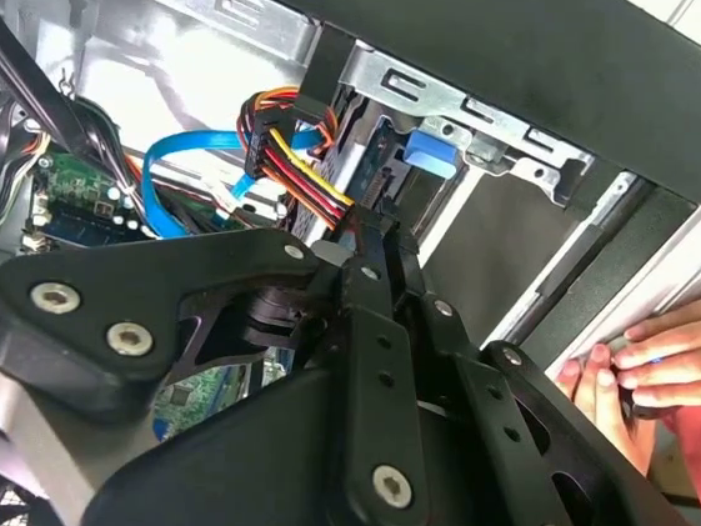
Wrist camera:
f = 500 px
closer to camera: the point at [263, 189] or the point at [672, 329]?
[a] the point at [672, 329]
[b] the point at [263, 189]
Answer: b
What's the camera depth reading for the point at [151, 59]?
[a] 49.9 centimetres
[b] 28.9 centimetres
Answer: b
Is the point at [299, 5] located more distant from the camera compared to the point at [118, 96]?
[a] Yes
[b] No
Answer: b
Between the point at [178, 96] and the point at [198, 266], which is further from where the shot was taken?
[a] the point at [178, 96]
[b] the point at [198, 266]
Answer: a
